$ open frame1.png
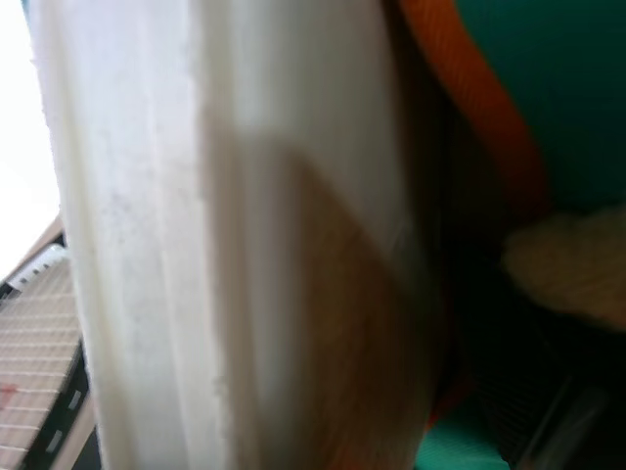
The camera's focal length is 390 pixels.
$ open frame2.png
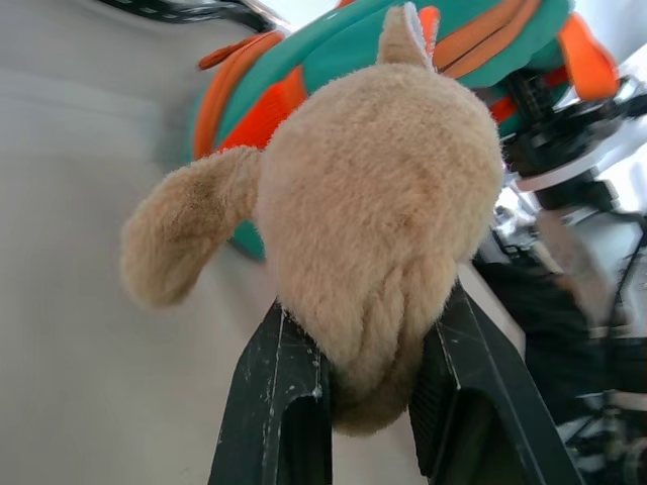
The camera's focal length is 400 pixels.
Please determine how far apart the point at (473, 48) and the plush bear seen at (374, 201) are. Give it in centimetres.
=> I'd say 19.2 cm.
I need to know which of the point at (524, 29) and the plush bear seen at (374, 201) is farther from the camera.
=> The point at (524, 29), by depth.
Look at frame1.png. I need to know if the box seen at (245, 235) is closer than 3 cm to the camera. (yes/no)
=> no
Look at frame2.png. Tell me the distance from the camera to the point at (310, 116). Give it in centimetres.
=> That's 6.9 cm.
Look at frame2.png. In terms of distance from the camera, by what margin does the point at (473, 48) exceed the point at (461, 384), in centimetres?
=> It's 15.3 cm farther away.
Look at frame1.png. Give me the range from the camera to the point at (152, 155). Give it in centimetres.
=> 4.7 cm from the camera.
